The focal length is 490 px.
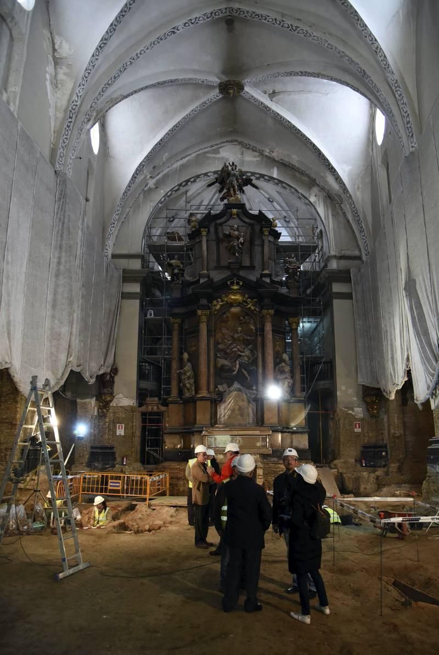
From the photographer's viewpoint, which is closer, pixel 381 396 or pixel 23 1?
pixel 23 1

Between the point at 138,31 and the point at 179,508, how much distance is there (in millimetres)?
10784

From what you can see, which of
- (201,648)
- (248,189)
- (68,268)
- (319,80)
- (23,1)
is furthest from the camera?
(248,189)

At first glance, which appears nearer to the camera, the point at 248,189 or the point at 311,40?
the point at 311,40

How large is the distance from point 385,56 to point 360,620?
421 inches

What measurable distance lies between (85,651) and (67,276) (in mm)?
8594

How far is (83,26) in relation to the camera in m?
10.6

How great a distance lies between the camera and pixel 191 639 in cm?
391

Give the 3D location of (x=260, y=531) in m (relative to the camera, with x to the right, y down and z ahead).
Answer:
(0.40, 1.97, 4.74)

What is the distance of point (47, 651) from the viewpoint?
3666mm

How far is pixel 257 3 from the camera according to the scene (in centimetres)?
1183

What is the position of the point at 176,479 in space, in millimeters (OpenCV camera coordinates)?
(-1165, 4095, 13273)

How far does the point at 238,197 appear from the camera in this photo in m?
17.5

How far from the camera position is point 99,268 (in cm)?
1439

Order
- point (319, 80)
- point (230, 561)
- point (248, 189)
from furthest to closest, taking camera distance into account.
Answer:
point (248, 189), point (319, 80), point (230, 561)

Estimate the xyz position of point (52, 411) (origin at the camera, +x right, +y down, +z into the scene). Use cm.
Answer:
(-235, 118, 690)

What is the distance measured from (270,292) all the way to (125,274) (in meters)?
4.95

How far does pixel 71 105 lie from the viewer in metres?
11.1

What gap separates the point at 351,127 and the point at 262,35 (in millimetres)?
4089

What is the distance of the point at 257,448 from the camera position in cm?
1330

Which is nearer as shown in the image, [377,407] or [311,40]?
[311,40]

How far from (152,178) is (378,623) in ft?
50.9

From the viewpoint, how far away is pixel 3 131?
825 centimetres
